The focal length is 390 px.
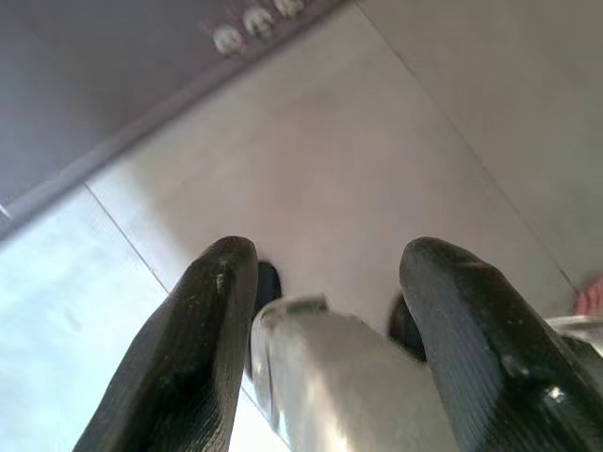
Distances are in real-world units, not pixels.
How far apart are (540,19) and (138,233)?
3.153 ft

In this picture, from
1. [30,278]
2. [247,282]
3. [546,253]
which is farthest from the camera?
[546,253]

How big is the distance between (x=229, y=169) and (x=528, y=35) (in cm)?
73.7

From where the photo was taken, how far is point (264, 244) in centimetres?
63.2

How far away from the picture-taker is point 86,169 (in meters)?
0.599

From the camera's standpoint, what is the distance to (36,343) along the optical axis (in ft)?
1.891

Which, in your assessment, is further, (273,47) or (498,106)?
(498,106)

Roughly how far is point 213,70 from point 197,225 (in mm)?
260

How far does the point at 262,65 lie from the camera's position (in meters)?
0.650

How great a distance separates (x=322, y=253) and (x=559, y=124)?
62.4 centimetres

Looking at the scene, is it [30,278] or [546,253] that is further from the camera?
[546,253]

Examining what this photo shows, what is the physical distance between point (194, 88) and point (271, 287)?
350mm

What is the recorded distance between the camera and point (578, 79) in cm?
85.8

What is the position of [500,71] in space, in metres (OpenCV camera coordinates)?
(0.427, -0.325, 0.816)

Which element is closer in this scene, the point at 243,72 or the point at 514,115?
the point at 243,72

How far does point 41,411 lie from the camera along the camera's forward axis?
22.53 inches

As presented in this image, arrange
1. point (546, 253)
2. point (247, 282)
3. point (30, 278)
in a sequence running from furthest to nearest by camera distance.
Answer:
point (546, 253) > point (30, 278) > point (247, 282)

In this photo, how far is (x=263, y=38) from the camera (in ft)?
2.140

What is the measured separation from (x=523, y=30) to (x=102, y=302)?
1.008 metres

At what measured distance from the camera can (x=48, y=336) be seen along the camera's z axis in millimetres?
580

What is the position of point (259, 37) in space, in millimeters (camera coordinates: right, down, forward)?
(-73, -316, 651)

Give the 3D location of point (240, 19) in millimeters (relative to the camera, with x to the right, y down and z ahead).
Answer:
(-105, -345, 648)

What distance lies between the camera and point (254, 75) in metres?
0.647
